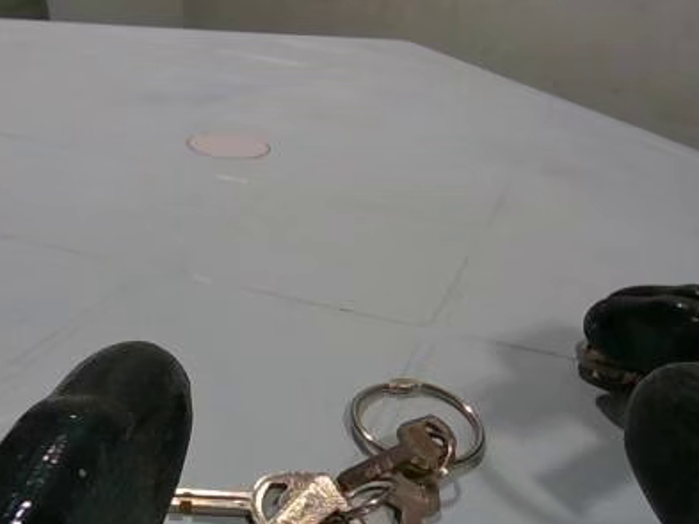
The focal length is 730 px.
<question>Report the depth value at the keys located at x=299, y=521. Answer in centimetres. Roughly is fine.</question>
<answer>The camera is 17 centimetres from the keys located at x=299, y=521.</answer>
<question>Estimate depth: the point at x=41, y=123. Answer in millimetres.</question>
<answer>Depth: 443 millimetres.</answer>
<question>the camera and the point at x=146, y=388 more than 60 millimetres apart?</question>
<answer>Yes.</answer>
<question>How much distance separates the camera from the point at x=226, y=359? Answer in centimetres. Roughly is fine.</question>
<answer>Estimated at 24 centimetres.</answer>
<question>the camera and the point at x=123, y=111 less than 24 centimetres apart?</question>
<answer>No.</answer>
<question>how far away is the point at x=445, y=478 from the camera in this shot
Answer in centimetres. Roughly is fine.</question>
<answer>Roughly 20 centimetres.</answer>
